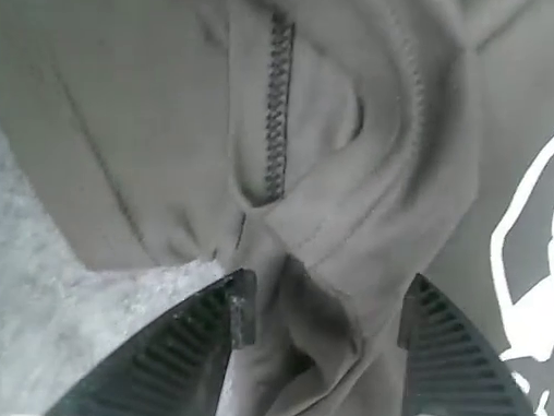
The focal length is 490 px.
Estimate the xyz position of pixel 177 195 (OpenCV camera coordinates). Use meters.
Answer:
(-0.028, -0.003, 0.137)

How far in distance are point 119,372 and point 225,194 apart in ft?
0.199

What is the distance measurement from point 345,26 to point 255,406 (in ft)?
0.379

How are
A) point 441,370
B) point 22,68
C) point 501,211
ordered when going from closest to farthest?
point 441,370 → point 22,68 → point 501,211

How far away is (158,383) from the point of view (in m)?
0.090

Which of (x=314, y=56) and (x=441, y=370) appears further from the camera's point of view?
(x=314, y=56)

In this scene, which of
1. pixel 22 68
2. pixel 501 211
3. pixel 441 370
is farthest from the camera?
pixel 501 211

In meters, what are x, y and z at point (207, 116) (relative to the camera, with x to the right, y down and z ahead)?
(-0.019, -0.025, 0.132)

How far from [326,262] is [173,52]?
2.79 inches

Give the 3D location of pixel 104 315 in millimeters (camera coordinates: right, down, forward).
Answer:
(-55, 34, 159)

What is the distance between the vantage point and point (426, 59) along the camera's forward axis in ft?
0.427

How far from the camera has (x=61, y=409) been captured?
0.079 m

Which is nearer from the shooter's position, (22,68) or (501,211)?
(22,68)

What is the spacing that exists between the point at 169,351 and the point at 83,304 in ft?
0.237

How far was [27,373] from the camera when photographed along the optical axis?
0.163 meters

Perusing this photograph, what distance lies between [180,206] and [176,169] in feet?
0.036

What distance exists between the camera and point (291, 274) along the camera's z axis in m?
0.146

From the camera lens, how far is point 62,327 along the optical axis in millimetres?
159

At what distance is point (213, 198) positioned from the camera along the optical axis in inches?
5.44

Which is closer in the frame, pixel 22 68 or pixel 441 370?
pixel 441 370

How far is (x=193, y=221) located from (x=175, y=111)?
0.031m

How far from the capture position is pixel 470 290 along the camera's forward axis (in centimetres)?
15.6

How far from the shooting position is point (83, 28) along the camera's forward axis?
0.124m
